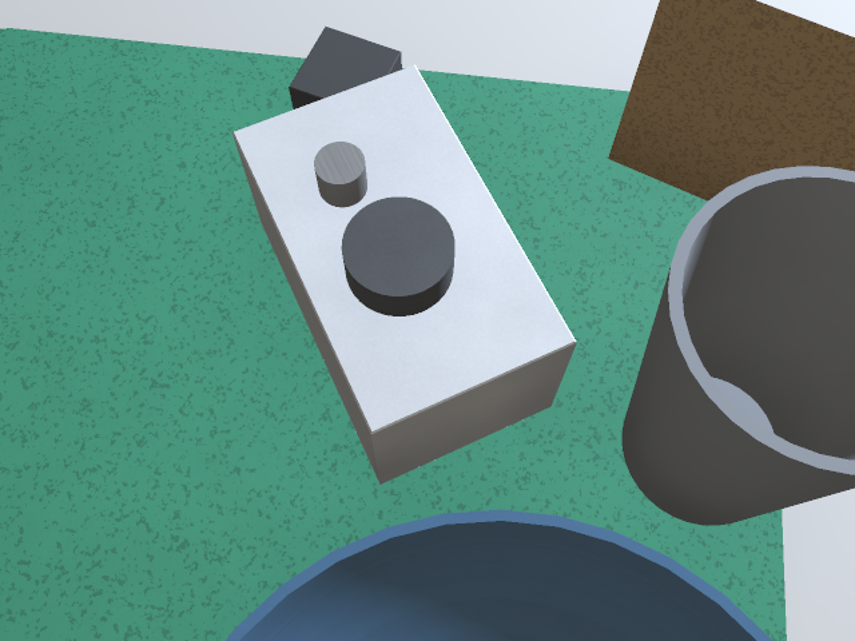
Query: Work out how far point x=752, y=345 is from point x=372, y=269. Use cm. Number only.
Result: 11.9
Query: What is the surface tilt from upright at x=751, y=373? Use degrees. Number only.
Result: 6
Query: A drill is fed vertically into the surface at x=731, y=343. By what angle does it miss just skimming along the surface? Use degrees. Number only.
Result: 6
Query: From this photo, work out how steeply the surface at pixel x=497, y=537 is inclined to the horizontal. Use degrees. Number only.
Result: 55
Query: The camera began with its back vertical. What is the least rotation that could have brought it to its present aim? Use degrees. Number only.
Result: 66
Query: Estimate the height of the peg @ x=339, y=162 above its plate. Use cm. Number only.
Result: 1.2
